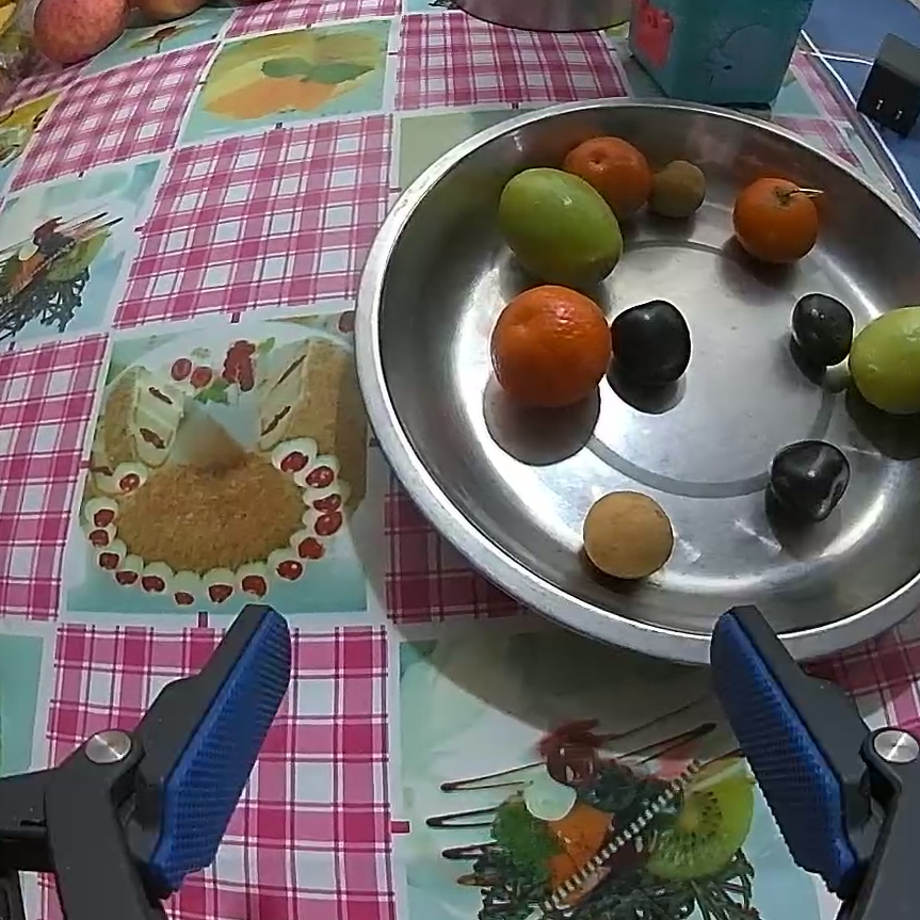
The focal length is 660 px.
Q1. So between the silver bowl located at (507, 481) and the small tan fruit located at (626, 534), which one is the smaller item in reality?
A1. the small tan fruit

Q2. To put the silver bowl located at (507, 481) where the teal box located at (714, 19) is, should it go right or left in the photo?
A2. right

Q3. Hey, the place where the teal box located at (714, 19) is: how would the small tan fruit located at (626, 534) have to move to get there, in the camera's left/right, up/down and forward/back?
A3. right 6.7 centimeters / up 22.7 centimeters / forward 7.1 centimeters

